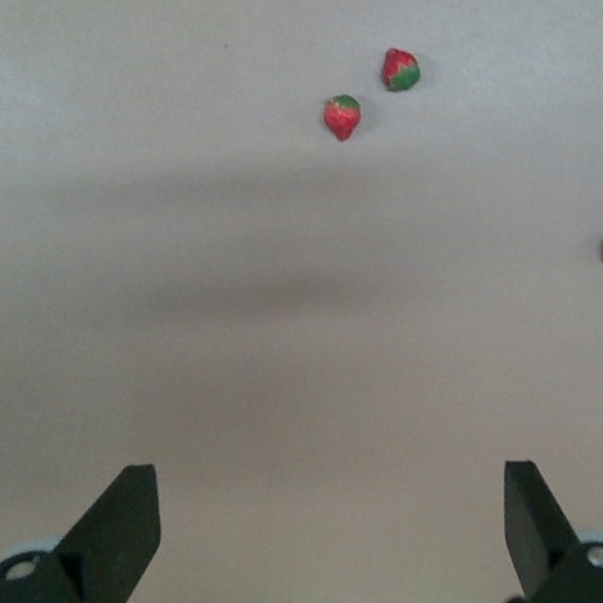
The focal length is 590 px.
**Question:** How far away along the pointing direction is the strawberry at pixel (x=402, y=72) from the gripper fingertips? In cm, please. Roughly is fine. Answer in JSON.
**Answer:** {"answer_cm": 35}

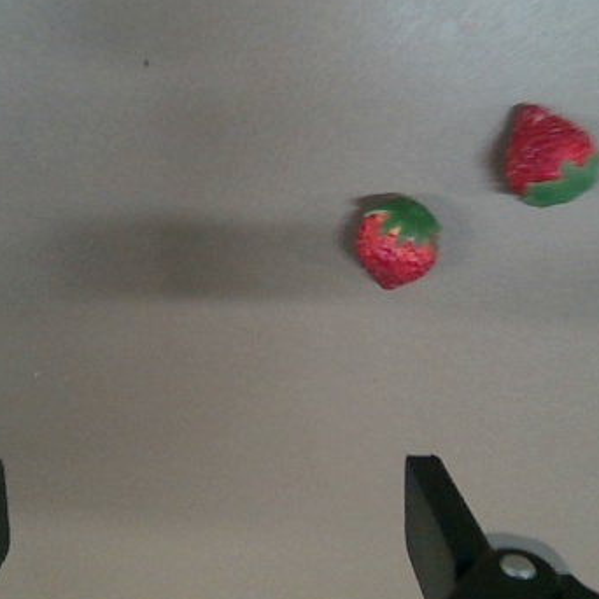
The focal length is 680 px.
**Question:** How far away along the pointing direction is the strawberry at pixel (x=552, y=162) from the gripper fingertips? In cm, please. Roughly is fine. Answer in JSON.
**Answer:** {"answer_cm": 8}

